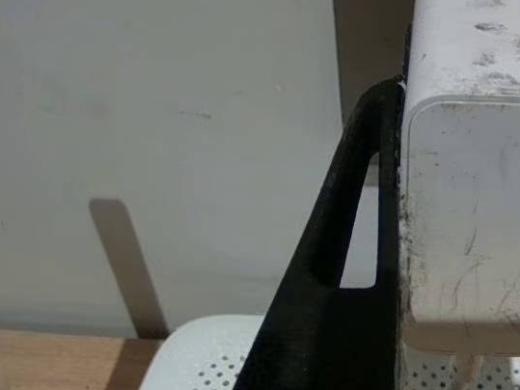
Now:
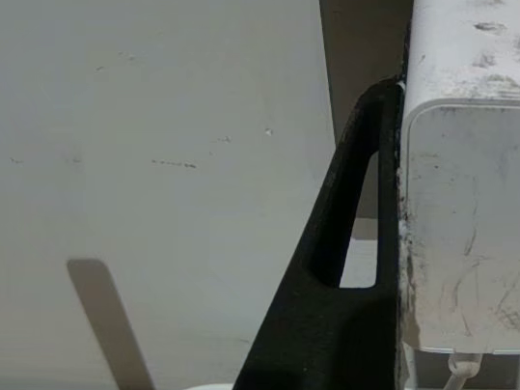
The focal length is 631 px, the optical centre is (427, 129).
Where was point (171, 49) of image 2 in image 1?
[193, 10]
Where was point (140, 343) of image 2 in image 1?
[154, 278]
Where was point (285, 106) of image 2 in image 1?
[294, 64]
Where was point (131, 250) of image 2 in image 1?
[149, 193]
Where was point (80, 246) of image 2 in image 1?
[102, 188]
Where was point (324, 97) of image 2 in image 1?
[330, 56]
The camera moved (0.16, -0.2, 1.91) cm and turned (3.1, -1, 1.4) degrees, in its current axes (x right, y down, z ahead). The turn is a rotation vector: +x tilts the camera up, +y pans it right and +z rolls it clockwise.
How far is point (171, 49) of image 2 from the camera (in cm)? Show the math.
Match in image 1: (193, 10)
Lens distortion: small
Without the rotation = (193, 10) rotated by (-3.1, 1, -1.4) degrees = (205, 51)
Parallax in x = 205 − 171 = 34 px
Pixels from centre = 205 − 427 = -222 px
Depth = (focal length × move right − pixels from centre × move ahead) / parallax = (631 × 0.16 − (-222) × 1.91) / 34 = (100.96 − (-424.02)) / 34 = 524.98 / 34 = 15.4 cm
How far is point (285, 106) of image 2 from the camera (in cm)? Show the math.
Match in image 1: (294, 64)
Lens distortion: small
Without the rotation = (294, 64) rotated by (-3.1, 1, -1.4) degrees = (305, 102)
Parallax in x = 305 − 285 = 20 px
Pixels from centre = 305 − 427 = -122 px
Depth = (focal length × move right − pixels from centre × move ahead) / parallax = (631 × 0.16 − (-122) × 1.91) / 20 = (100.96 − (-233.02)) / 20 = 333.98 / 20 = 16.7 cm
